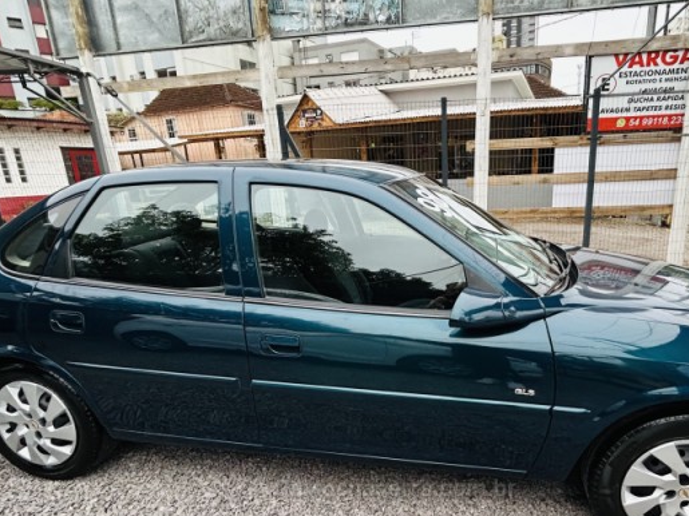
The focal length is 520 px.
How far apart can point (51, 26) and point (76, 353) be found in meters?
7.44

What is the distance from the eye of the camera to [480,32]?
6.72 metres

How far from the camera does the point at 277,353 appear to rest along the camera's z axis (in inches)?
86.9

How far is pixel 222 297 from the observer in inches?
91.2

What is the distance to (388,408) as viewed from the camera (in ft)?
6.93

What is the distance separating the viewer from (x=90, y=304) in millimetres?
2495

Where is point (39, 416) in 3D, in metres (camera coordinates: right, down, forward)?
(-1.54, 0.82, 2.74)

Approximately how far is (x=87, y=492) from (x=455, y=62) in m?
6.40

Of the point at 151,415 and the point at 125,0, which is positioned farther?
the point at 125,0

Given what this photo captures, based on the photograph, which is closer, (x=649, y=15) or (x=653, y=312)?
(x=653, y=312)

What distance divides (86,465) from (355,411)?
5.18ft

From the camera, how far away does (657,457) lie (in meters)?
1.86

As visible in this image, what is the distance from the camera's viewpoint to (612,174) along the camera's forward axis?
671 cm

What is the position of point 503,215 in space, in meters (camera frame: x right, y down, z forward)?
(2.21, -0.56, 7.08)

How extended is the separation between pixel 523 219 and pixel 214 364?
586 cm

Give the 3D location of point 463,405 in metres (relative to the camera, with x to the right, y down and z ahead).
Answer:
(0.48, 0.60, 2.01)

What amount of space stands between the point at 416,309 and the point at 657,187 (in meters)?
6.03

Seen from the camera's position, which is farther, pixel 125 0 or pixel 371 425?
pixel 125 0

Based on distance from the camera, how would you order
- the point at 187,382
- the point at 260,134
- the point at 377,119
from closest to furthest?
the point at 187,382, the point at 377,119, the point at 260,134

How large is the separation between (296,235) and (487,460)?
1.27 meters

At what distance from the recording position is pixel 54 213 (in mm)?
2751

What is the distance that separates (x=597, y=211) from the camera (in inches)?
269

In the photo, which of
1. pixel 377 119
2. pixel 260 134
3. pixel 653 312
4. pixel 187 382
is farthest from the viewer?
pixel 260 134
